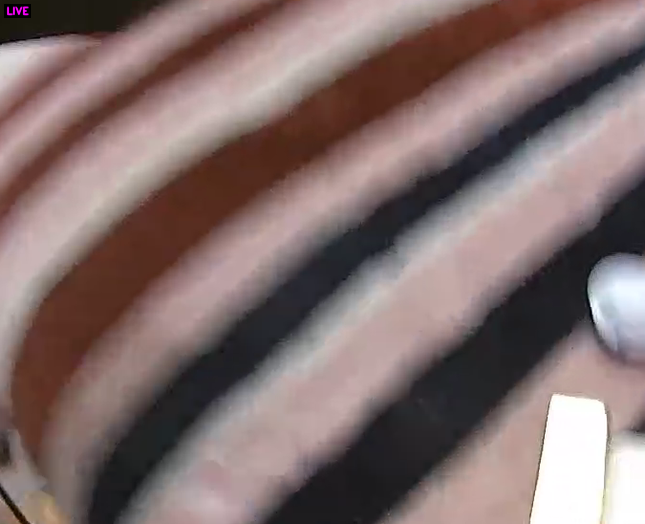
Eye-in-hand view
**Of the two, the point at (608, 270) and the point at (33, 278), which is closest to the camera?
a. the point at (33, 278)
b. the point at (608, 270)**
b.

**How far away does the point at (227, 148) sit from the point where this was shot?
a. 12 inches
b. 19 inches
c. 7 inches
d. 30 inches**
a.

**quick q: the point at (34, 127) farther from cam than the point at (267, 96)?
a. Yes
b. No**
a.

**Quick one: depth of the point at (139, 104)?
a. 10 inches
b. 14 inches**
b.

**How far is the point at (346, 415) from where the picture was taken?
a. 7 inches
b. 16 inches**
a.

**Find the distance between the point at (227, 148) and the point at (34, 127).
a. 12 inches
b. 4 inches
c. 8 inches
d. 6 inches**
c.

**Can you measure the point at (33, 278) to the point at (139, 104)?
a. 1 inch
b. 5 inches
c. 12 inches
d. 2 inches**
b.

